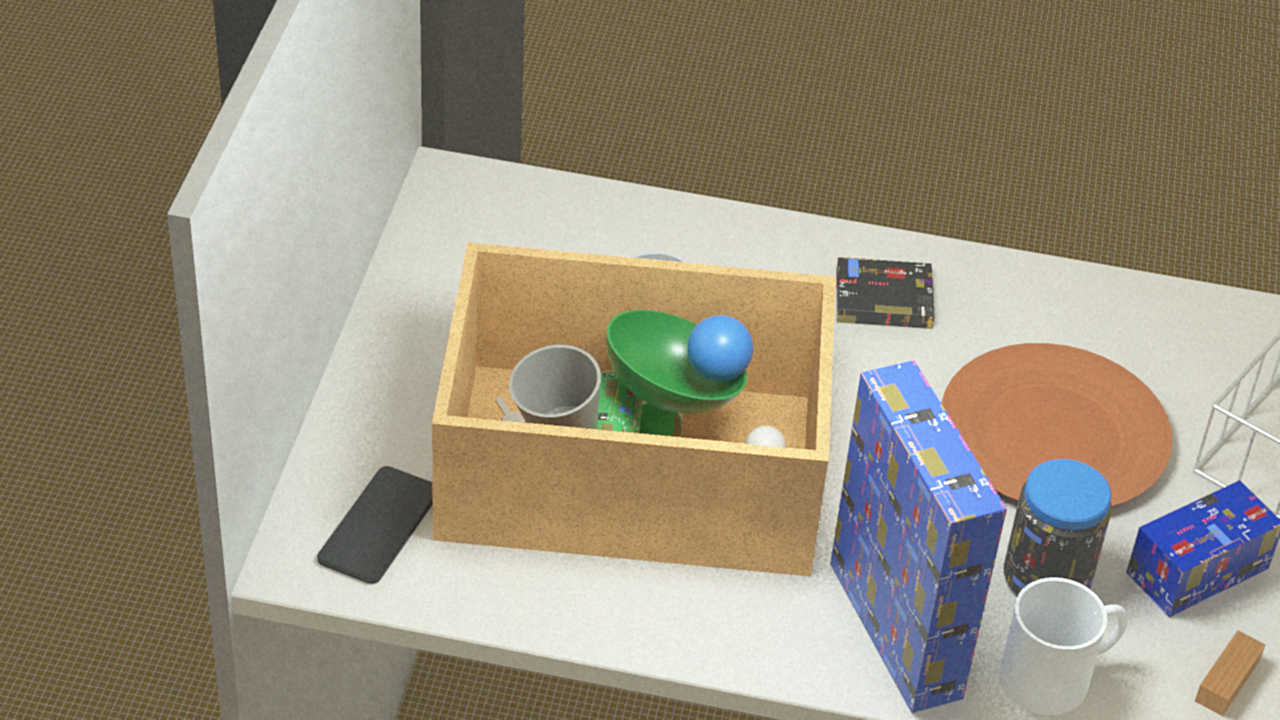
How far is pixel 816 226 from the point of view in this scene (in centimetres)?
290.7

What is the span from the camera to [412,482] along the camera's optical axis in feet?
8.474

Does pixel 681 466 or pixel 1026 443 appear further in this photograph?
pixel 1026 443

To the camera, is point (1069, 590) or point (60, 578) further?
point (60, 578)

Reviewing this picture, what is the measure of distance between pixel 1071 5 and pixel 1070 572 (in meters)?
2.453

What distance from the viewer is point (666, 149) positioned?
4.378 meters

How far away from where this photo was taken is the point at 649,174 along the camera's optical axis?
4.328 meters

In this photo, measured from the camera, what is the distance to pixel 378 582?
98.32 inches

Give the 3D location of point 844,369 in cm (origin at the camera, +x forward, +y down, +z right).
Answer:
(274.3, 1.0, 22.2)

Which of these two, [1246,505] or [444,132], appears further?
[444,132]

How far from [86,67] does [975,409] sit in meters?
2.277

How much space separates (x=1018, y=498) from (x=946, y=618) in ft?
1.005

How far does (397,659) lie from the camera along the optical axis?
3426 mm

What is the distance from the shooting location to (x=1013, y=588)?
2522mm

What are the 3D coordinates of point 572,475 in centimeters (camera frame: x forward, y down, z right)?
(245.5, 11.2, -6.5)

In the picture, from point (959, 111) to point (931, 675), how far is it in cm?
225.6

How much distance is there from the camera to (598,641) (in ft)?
8.067
